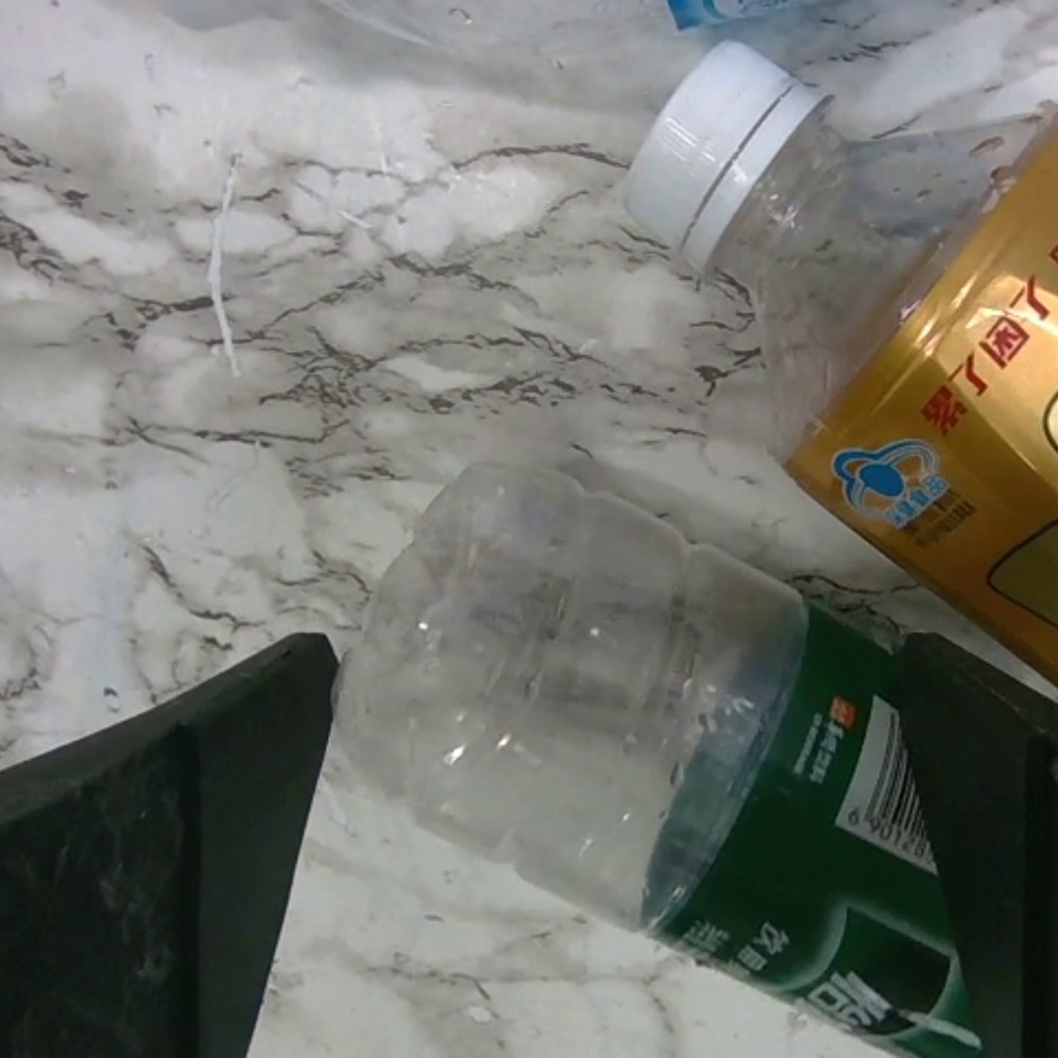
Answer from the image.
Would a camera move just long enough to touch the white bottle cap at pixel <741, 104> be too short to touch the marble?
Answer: yes
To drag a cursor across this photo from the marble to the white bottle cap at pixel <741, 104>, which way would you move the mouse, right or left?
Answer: right
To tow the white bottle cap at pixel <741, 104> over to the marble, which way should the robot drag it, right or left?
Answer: left
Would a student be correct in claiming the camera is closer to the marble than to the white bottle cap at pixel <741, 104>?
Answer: no
